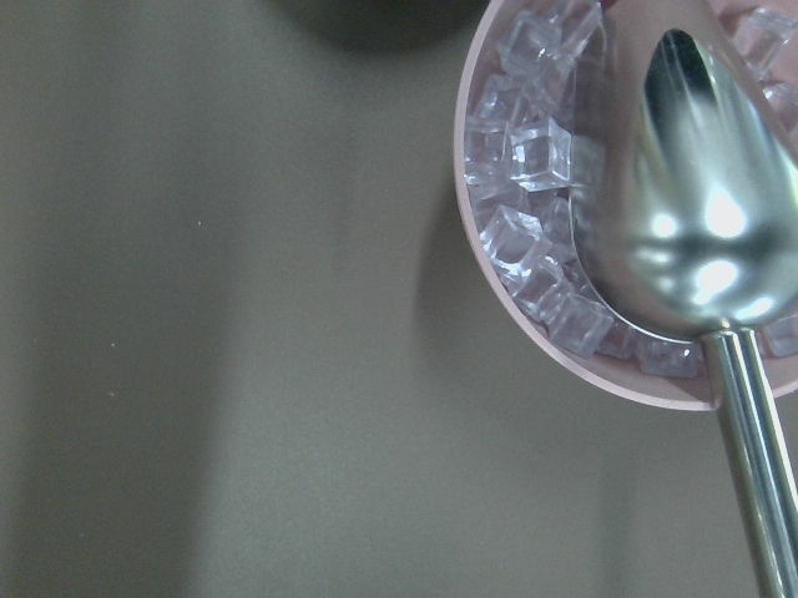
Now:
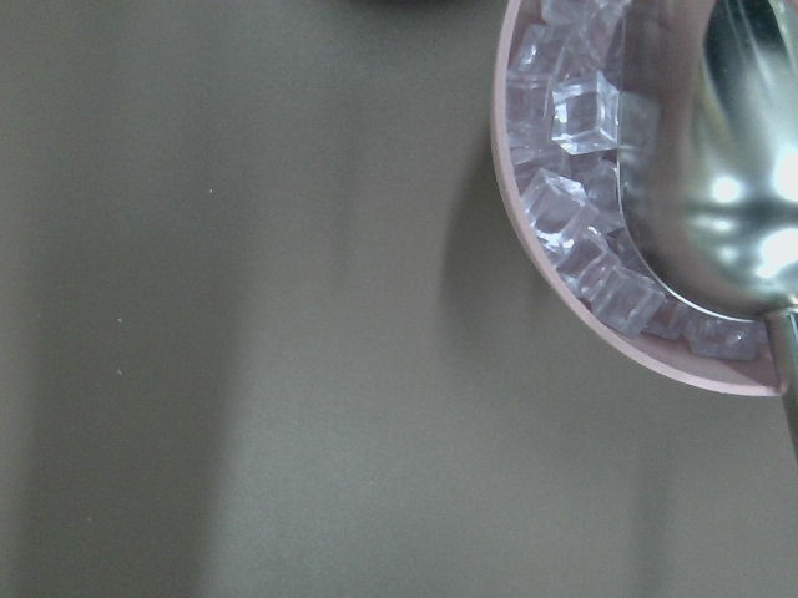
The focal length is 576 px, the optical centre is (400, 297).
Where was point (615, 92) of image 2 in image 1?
[567, 135]
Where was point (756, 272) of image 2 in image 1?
[692, 299]
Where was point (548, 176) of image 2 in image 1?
[506, 212]
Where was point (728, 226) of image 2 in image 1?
[666, 258]
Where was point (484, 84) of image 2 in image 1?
[453, 123]
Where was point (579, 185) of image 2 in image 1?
[535, 219]
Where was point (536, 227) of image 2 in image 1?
[497, 257]
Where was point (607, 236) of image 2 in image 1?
[564, 264]
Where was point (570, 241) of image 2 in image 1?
[528, 270]
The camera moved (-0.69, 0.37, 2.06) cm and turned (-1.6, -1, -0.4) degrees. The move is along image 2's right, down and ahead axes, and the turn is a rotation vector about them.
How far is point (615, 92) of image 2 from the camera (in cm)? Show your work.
Same point in image 1: (567, 135)
Lens distortion: small
With the camera's turn undone = (567, 135) rotated by (1.6, 1, 0.4) degrees = (581, 118)
Disparity in x = 581 - 615 = -34 px
Pixels from centre = 581 - 400 = 181 px
Depth = (focal length * move right - pixels from centre * move ahead) / disparity = (576 * (-0.69) - 181 * 2.06) / (-34) = (-397.44 - 372.86) / (-34) = -770.3 / (-34) = 22.7 cm
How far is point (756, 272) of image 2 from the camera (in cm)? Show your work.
Same point in image 1: (692, 299)
Lens distortion: small
With the camera's turn undone = (692, 299) rotated by (1.6, 1, 0.4) degrees = (705, 285)
Disparity in x = 705 - 756 = -51 px
Pixels from centre = 705 - 400 = 305 px
Depth = (focal length * move right - pixels from centre * move ahead) / disparity = (576 * (-0.69) - 305 * 2.06) / (-51) = (-397.44 - 628.3) / (-51) = -1025.74 / (-51) = 20.1 cm
